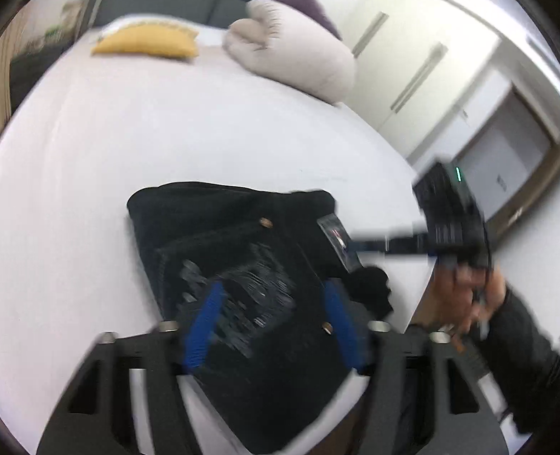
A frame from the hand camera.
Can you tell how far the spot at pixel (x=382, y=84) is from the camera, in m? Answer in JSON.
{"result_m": 1.825}

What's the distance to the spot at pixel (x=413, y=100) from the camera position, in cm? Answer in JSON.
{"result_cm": 173.6}

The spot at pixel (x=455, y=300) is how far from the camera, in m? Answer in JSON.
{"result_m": 0.194}

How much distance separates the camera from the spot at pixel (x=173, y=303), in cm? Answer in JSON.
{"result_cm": 16.7}

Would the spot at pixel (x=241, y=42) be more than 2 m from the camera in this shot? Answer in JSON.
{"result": false}

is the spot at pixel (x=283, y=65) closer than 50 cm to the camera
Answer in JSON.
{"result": false}

